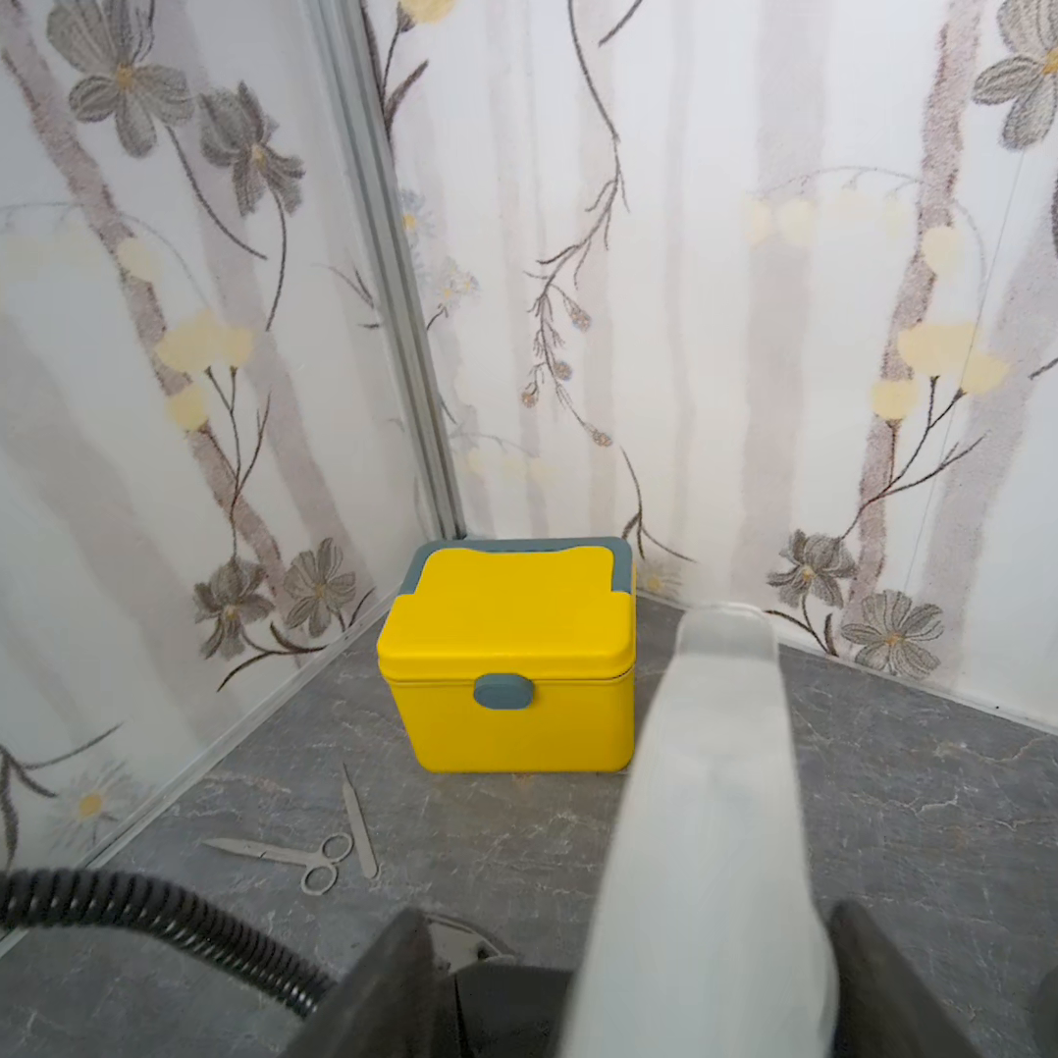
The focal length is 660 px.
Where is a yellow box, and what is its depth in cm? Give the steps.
Position in the image: (508, 635)
Endpoints: (379, 657), (634, 654)
Size in the image = sqrt((634 - 379)^2 + (657 - 654)^2) = 255 px
Actual size: about 20.9 cm
Depth = focal length * actual size / size in the image = 660 * 20.9 / 255 = 54.1 cm
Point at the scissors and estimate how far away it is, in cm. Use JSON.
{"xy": [246, 848], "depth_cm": 58.6}
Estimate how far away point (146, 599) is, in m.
0.616
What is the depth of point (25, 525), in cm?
52.2
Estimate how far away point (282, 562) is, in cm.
73.1
